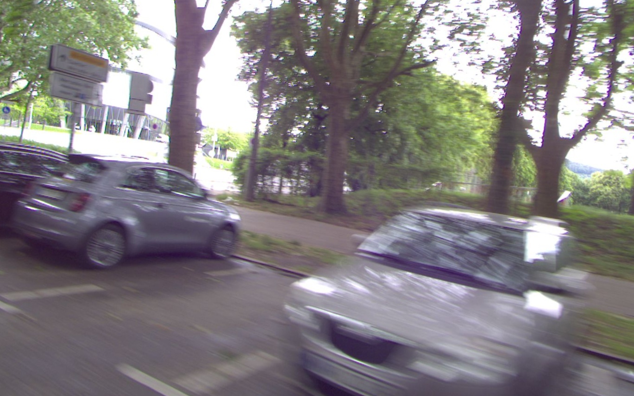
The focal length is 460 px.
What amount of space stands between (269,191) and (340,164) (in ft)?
13.7

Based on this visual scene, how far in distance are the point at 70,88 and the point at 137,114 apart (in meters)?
1.90

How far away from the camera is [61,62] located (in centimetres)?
1276

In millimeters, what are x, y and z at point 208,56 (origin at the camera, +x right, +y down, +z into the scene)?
(-2537, -3188, 10584)

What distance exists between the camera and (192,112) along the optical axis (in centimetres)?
1034

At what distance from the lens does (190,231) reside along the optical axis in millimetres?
7405

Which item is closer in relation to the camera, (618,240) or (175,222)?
(175,222)

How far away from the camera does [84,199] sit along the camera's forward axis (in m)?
5.96

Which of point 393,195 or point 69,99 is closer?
point 69,99

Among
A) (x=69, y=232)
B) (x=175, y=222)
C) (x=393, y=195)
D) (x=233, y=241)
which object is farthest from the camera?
(x=393, y=195)

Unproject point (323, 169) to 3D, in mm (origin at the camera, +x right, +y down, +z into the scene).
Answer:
(243, -1102, 17962)

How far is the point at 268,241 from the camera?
9.89 meters

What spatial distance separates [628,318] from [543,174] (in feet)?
20.0

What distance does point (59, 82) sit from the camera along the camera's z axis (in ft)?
41.9

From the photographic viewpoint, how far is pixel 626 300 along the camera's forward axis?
8.72 metres

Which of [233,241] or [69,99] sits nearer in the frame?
[233,241]

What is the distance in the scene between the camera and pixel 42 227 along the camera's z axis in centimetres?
598

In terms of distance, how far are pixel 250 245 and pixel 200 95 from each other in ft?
11.5

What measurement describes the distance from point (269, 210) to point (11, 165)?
31.8 feet

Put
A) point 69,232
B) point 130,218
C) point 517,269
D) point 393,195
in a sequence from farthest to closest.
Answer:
point 393,195 → point 130,218 → point 69,232 → point 517,269

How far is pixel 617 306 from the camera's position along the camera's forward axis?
818cm

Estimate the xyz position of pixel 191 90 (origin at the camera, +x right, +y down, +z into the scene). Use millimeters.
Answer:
(-2817, -2340, 10227)

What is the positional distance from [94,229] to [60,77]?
882 centimetres
